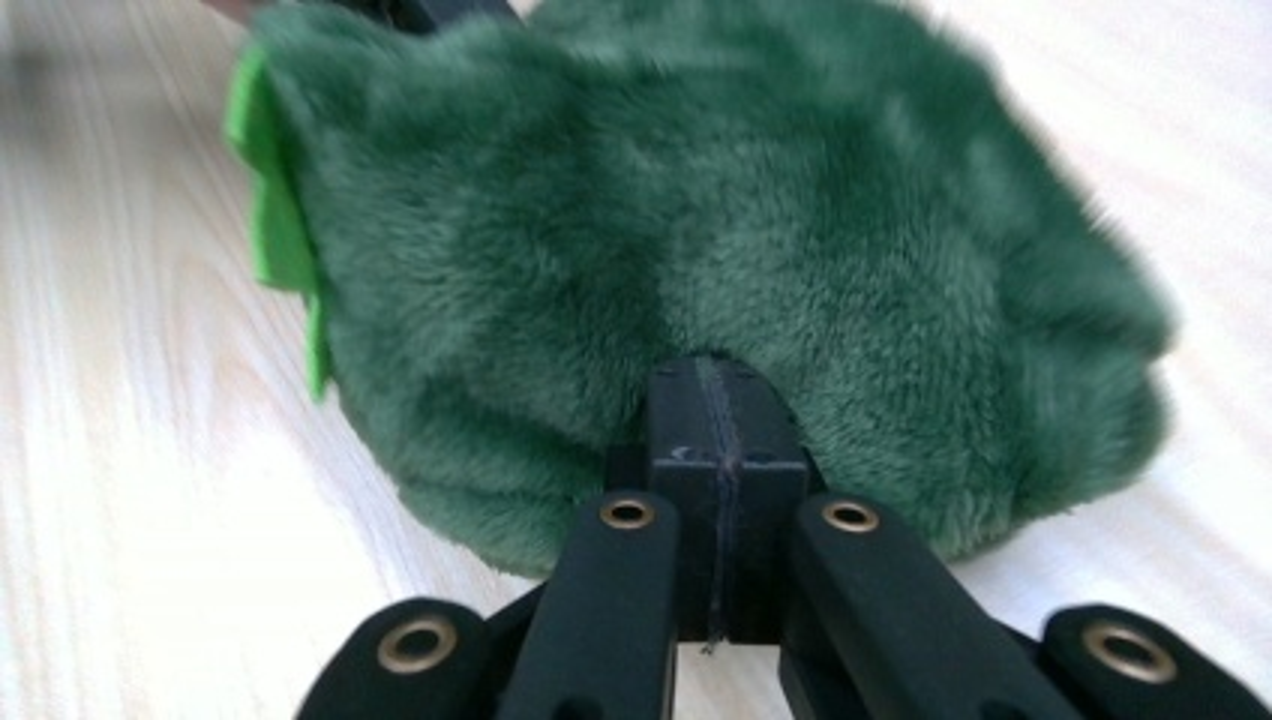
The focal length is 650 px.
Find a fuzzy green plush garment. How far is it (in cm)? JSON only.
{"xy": [616, 187], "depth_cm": 10.9}
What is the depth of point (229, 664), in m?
0.133
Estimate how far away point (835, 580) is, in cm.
6.1
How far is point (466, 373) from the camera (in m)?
0.090
